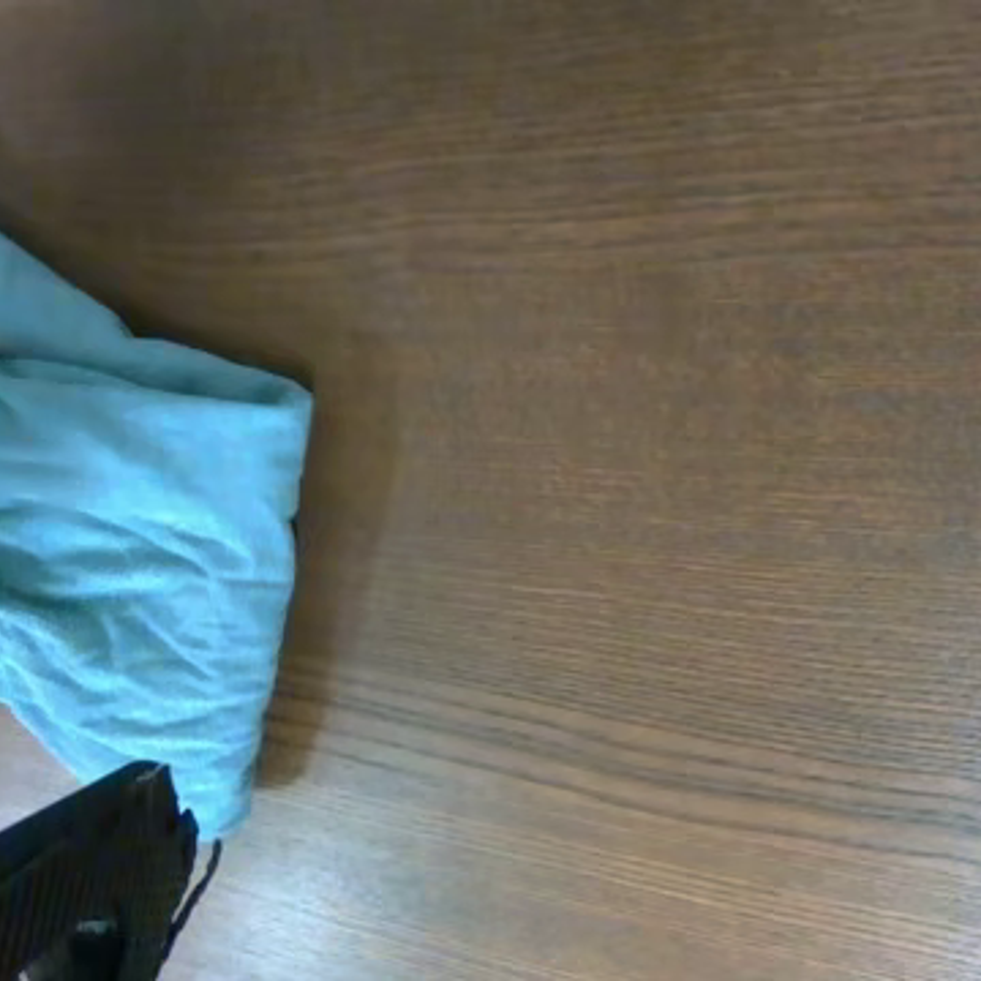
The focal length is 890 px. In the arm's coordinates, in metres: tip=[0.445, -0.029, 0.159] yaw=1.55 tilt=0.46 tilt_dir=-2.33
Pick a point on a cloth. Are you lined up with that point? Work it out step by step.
Cloth: at (104, 448)
Where the gripper would land: (797, 542)
Gap right in the picture ~ -0.217 m
Gap up in the picture ~ 0.021 m
Picture right, in the arm's axes = (cos(yaw), sin(yaw)) = (cos(1.55), sin(1.55)) = (0.021, 1.000)
Picture up, in the arm's axes = (-sin(yaw), cos(yaw)) = (-1.000, 0.021)
Move = gap right * picture right + gap up * picture up = -0.217 * (0.021, 1.000) + 0.021 * (-1.000, 0.021) = (-0.026, -0.217) m
New position = tip + move = (0.445, -0.029) + (-0.026, -0.217) = (0.419, -0.246) m
Length of the move = sqrt((-0.026)**2 + (-0.217)**2) = 0.219 m
Lined up (within 0.02 m)? 0.219 >= 0.02, so no
